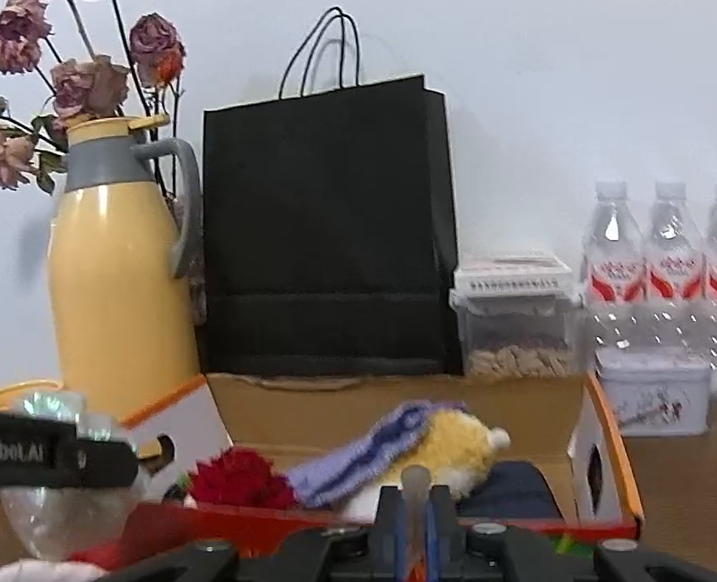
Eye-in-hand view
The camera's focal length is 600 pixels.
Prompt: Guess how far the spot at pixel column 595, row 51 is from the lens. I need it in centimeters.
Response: roughly 57.0 cm

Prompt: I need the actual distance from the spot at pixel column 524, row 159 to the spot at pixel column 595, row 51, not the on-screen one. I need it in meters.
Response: roughly 0.145 m

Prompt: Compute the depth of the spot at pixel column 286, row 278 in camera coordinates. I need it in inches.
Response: roughly 23.7 in

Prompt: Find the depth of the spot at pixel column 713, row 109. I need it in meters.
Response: roughly 0.537 m

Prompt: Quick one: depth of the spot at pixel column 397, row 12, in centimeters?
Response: roughly 63.2 cm

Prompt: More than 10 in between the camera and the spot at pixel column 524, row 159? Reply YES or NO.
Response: YES

